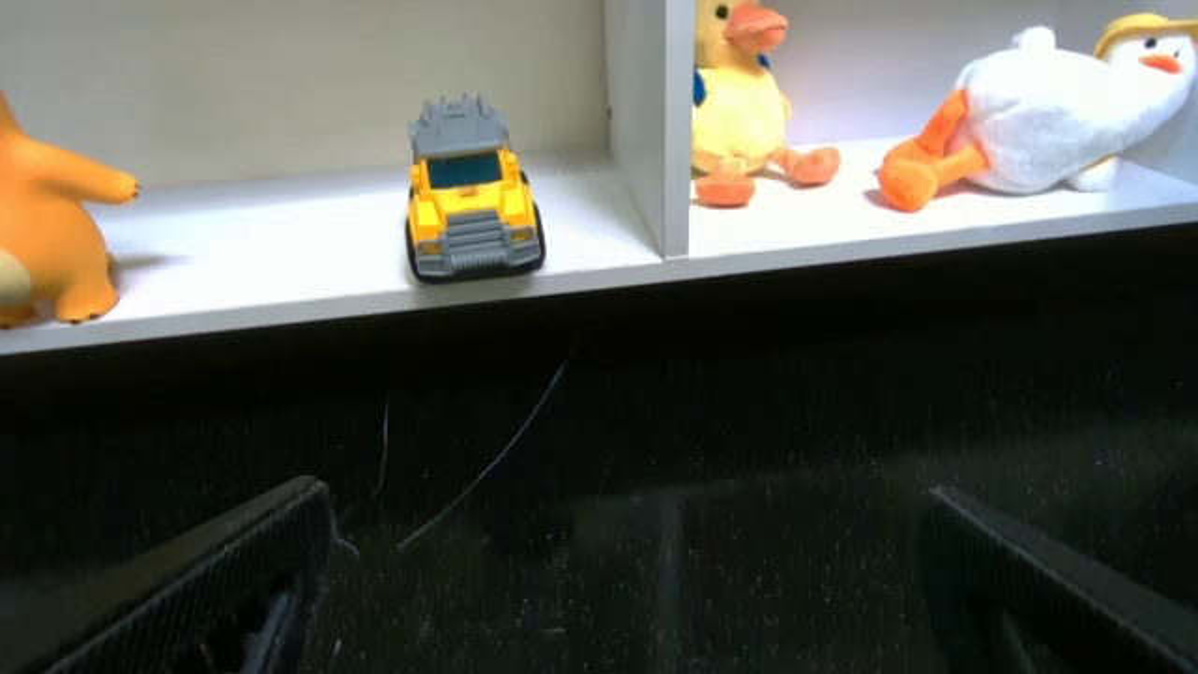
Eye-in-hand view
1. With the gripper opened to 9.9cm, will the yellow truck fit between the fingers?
Yes
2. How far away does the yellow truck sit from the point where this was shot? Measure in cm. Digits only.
27.2
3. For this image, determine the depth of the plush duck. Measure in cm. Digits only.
34.5
